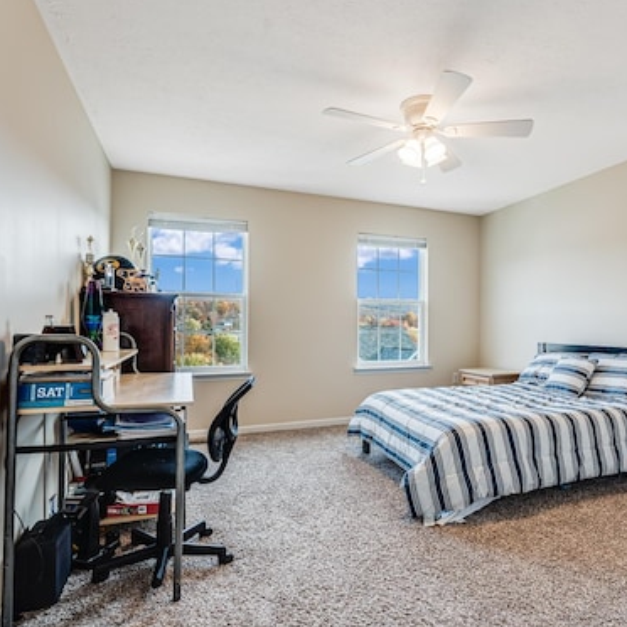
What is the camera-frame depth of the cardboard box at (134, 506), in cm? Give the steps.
Edges: (105, 505), (159, 503)
True size parallel to the image plane: about 29.3 cm
Apparent size = sqrt((159 - 105)^2 + (505 - 503)^2) = 54 px
Focal length: about 460 px
Depth = focal length * true size / apparent size = 460 * 29.3 / 54 = 249.6 cm
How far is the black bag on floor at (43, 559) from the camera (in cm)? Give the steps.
Edges: (42, 520), (41, 610)
True size parallel to the image plane: about 34.4 cm
Apparent size = sqrt((42 - 41)^2 + (610 - 520)^2) = 90 px
Depth = focal length * true size / apparent size = 460 * 34.4 / 90 = 175.8 cm
